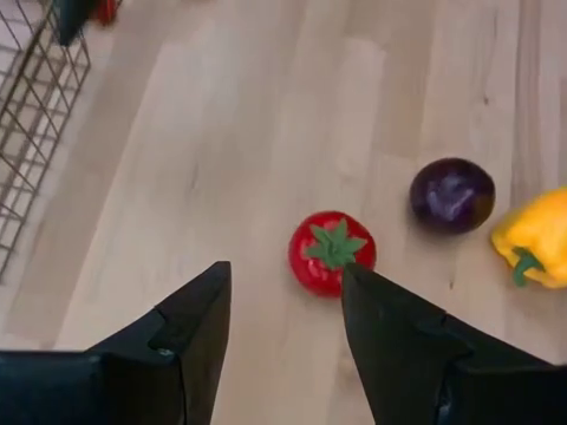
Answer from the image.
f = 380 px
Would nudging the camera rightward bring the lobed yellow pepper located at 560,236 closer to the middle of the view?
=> Yes
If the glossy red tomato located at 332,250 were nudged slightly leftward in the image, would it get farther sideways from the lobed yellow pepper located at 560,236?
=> Yes
